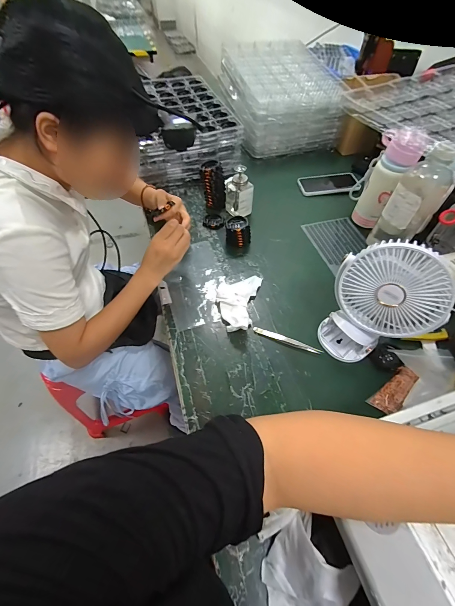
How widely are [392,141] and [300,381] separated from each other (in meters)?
0.534

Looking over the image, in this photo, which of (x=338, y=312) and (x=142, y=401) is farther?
(x=142, y=401)

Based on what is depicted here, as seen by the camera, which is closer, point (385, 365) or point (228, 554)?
point (228, 554)

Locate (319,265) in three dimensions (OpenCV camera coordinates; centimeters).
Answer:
(20.9, -8.6, 62.6)

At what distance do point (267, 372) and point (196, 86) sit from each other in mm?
1025

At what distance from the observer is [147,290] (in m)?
0.556

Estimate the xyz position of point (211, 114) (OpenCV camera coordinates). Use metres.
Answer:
(-0.049, -0.575, 0.839)

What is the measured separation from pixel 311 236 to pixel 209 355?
408mm

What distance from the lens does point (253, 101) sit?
2.625 feet

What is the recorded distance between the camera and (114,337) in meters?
0.552

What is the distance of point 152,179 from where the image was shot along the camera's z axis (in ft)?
2.579

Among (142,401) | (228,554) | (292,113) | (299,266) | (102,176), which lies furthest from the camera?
(292,113)

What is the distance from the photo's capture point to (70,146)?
392 mm

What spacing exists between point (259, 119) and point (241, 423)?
2.845 ft

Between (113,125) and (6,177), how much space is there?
6.79 inches

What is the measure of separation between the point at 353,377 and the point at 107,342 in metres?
0.463

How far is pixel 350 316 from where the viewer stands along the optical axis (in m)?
0.469

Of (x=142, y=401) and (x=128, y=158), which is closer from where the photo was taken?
(x=128, y=158)

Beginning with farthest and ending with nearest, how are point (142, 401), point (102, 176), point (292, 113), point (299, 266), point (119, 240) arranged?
point (119, 240), point (292, 113), point (142, 401), point (299, 266), point (102, 176)

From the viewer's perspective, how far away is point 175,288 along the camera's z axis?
0.586m

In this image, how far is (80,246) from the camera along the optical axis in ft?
1.892

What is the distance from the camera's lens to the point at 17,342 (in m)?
0.629

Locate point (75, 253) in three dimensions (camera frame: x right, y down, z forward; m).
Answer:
(-0.308, -0.100, 0.558)
